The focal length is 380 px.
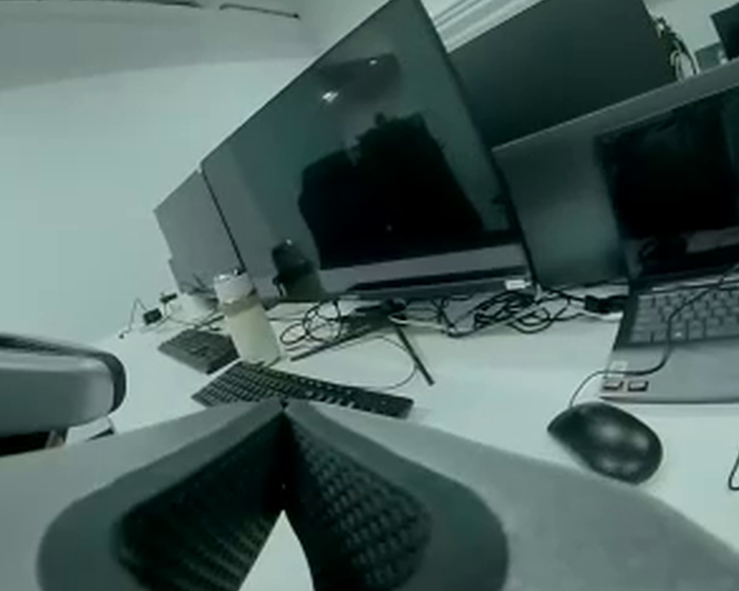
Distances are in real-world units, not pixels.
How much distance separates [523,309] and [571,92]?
0.391 m

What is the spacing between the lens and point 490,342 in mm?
575

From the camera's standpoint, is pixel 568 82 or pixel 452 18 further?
pixel 452 18

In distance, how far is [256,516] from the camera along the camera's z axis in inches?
3.84

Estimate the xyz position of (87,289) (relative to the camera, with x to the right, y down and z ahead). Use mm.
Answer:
(-1855, 29, 2112)

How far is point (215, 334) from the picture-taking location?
40.26 inches

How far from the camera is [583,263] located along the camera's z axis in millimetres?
575

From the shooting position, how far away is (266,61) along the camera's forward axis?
319.9cm

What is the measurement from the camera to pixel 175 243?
123.1 cm

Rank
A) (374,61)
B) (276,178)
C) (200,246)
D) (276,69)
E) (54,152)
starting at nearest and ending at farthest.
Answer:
(374,61)
(276,178)
(200,246)
(54,152)
(276,69)

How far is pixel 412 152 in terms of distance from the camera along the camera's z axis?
1.458ft

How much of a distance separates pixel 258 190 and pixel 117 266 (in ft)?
7.201

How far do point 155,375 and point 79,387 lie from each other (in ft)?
2.997

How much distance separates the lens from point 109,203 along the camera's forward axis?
7.272ft

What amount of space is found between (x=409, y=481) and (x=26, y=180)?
2.930 meters

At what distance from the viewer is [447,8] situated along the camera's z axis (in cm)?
258.7

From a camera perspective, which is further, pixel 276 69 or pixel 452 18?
pixel 276 69

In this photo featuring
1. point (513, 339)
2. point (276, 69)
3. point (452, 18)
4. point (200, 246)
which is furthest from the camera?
point (276, 69)

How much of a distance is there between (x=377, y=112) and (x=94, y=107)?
2.851 meters

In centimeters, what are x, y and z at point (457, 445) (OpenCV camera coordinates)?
(2.0, 3.4, 8.8)

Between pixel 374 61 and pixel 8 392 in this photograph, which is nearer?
pixel 8 392

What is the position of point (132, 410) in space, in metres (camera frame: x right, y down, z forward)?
(-0.490, 0.268, 0.719)

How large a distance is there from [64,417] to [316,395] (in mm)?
447
